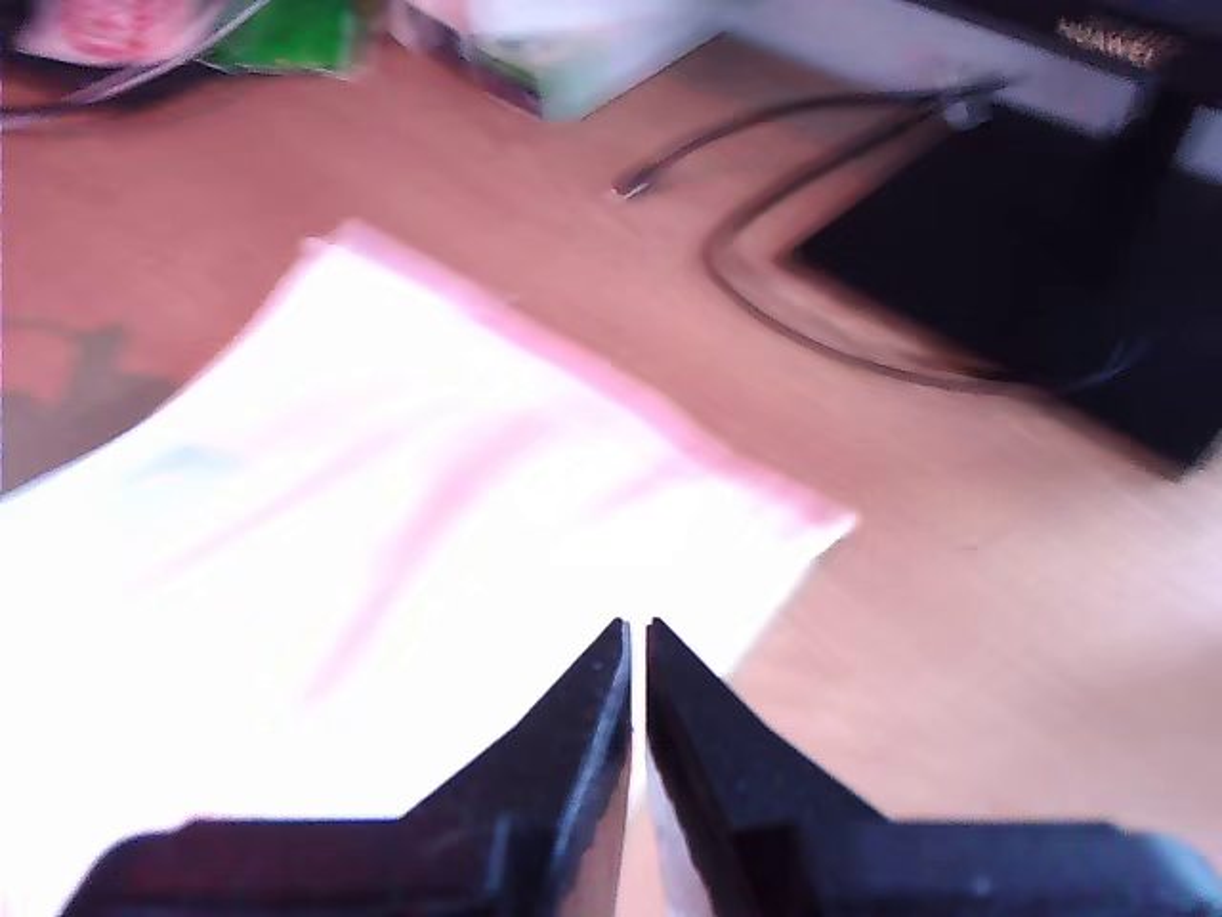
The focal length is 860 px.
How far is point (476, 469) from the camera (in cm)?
32.3
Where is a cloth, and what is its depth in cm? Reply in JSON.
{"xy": [281, 602], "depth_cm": 28.9}
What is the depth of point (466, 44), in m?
0.494
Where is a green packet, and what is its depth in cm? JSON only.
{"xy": [291, 33], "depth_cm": 51.2}
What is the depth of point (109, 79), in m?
0.496
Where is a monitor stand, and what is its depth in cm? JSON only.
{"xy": [1058, 249], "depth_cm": 37.4}
